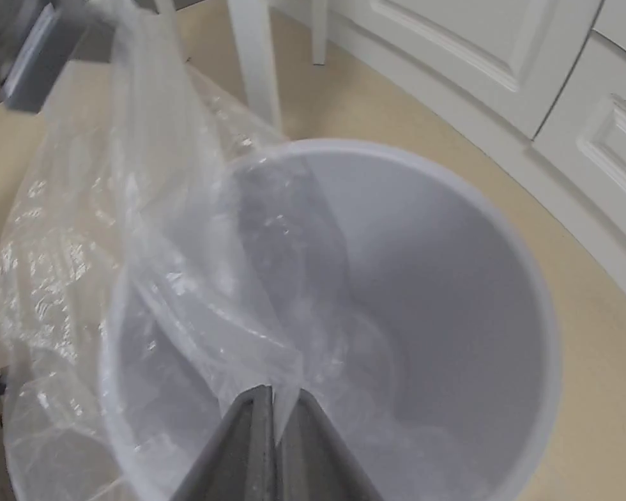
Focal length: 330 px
Q1. In this image, which is closer: the spot at pixel (566, 334) or the spot at pixel (425, 330)?
A1. Pretty sure it's the spot at pixel (425, 330).

Q2. In this image, which is closer: the spot at pixel (481, 489) or the spot at pixel (458, 227)?
A2. Pretty sure it's the spot at pixel (481, 489).

Q3. In this image, which is closer: the spot at pixel (547, 420) or the spot at pixel (214, 7)?
A3. Pretty sure it's the spot at pixel (547, 420).

Q4. please estimate depth for the spot at pixel (421, 261)
A4. That's 0.241 meters.

Q5. How far apart, point to point, are the spot at pixel (566, 334) and the spot at pixel (425, 330)?
A5. Close to 0.266 meters.

